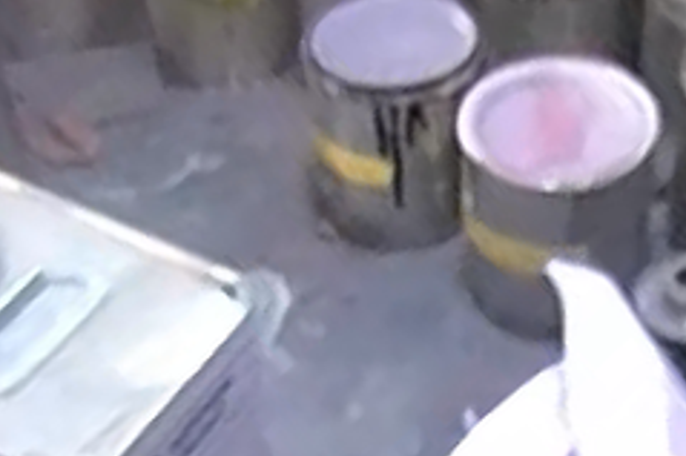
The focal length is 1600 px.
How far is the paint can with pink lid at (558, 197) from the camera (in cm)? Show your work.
Edge pixels: (551, 55), (551, 337)
Physical size ≈ 15.4 cm
Apparent size = 337 - 55 = 282 px
Distance = focal length * physical size / apparent size = 1600 * 15.4 / 282 = 87.4 cm
